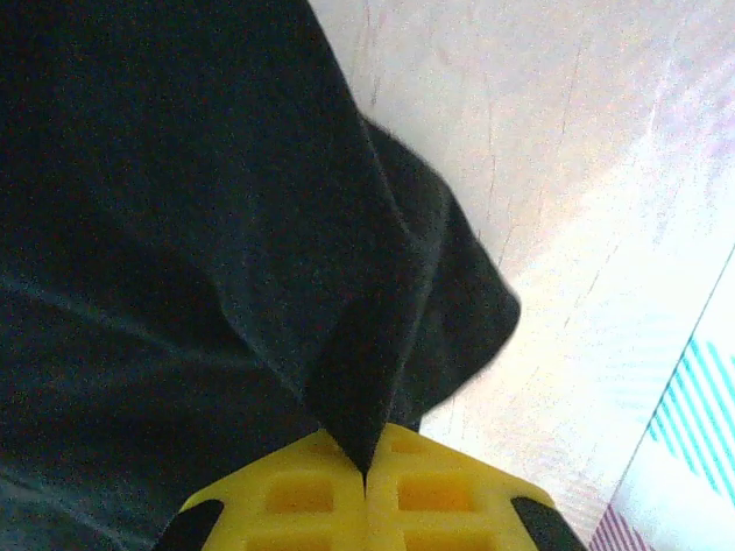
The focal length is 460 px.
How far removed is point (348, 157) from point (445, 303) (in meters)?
0.063

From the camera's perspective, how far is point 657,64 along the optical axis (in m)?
0.130

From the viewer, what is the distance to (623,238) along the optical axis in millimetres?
166

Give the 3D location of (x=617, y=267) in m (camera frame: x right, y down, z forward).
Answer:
(0.095, -0.003, 0.174)

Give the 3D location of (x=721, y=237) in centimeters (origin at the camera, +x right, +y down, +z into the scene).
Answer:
(15.2, -1.6, 19.6)

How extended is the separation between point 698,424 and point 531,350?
0.154 meters

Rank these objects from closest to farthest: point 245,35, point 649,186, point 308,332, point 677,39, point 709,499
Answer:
point 245,35
point 308,332
point 677,39
point 649,186
point 709,499

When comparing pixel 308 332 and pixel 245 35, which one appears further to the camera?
pixel 308 332

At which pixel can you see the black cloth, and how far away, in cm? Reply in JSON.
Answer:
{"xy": [170, 228], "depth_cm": 9.2}

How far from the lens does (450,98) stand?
10.8 cm

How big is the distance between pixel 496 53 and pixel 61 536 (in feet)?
0.545

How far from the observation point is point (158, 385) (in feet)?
0.361

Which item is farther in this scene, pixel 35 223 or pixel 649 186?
pixel 649 186

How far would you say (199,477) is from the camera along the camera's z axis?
0.402 ft

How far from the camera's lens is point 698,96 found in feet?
0.471

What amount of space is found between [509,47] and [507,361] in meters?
0.112

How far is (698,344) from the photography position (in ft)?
0.790

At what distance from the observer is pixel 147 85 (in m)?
0.079
